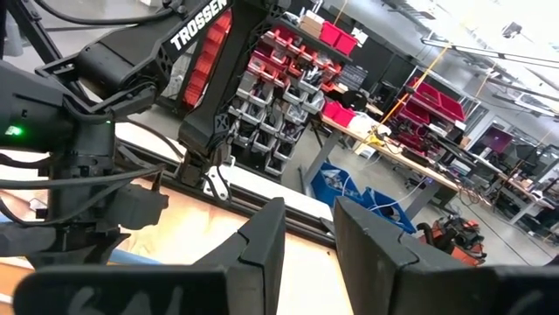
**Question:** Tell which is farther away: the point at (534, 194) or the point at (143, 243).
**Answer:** The point at (534, 194)

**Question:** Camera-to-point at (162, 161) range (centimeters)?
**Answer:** 58.0 cm

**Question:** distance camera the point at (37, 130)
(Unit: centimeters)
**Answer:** 23.2 cm

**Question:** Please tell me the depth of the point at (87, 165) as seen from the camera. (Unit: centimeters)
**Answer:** 26.5 cm

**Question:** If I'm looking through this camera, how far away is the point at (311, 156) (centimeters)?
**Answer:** 349.4 cm

